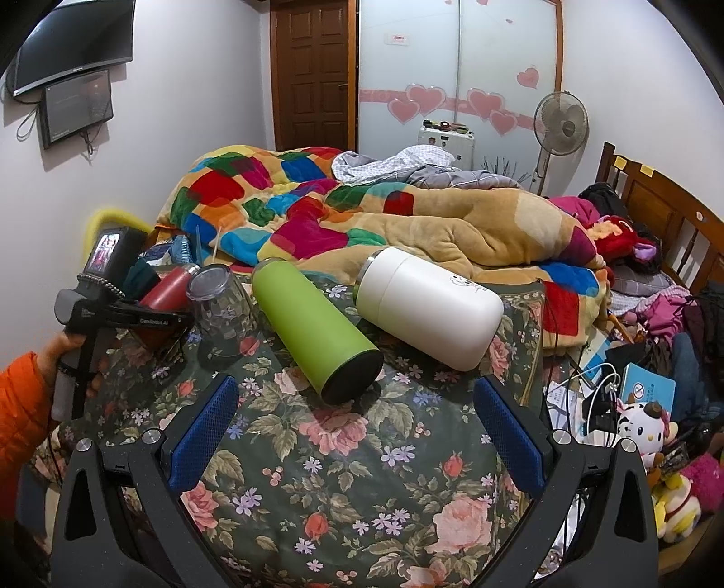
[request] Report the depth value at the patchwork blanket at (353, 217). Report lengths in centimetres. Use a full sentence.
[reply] From the lens, the patchwork blanket at (353, 217) is about 68.6 cm away.
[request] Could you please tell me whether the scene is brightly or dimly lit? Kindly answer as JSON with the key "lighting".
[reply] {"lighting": "bright"}
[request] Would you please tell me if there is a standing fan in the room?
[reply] Yes, there is a standing fan near the back of the room.
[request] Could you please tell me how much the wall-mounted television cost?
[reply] I can't tell from the photo.
